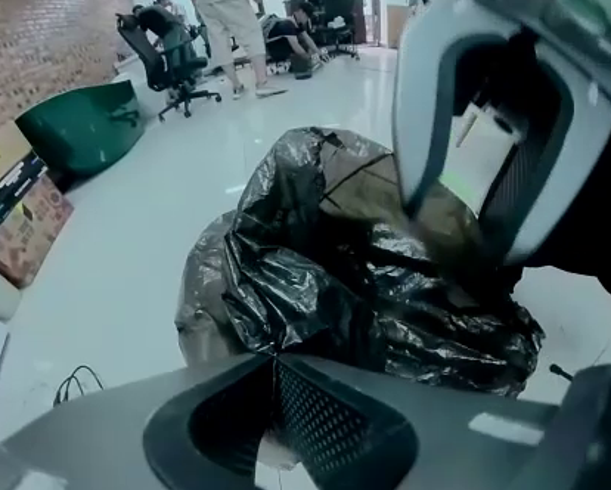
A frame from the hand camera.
Relative to the camera, point (154,267) sits at a depth of 0.66 m.
Compared with point (343,71), point (323,43) is farther from the lens by 0.64 m.
The depth at point (129,241) is 0.75 m.
